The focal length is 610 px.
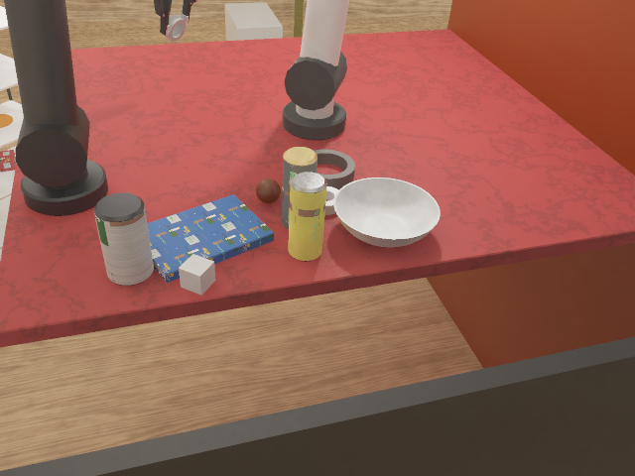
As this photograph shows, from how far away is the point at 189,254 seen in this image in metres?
0.92

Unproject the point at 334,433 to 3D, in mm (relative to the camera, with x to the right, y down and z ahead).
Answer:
(14, 153, 479)

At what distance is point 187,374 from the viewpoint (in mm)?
1809

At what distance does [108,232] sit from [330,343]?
3.980ft

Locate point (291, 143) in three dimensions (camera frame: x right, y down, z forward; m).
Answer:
(-0.053, -0.190, 1.227)

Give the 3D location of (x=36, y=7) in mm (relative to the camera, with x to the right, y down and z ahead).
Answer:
(-378, -310, 823)

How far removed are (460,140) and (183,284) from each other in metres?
0.69

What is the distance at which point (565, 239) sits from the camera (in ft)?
3.35

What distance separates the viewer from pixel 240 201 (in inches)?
40.56

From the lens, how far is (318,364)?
6.120 ft

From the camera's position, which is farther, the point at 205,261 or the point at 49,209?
the point at 49,209

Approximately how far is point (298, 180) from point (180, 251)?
0.21 m

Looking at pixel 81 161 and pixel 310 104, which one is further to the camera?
pixel 310 104

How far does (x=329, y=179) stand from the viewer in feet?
3.57

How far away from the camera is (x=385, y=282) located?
37.41 inches

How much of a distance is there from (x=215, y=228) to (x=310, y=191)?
19.3cm

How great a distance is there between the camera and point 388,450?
1.700 ft

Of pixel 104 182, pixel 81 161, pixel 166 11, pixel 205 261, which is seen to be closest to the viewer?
pixel 205 261

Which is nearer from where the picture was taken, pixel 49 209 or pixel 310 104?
pixel 49 209

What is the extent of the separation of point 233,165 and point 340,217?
0.30m

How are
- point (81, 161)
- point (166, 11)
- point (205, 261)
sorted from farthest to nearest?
point (166, 11) → point (81, 161) → point (205, 261)

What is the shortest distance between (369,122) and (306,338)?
33.90 inches

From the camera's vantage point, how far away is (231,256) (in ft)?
3.08
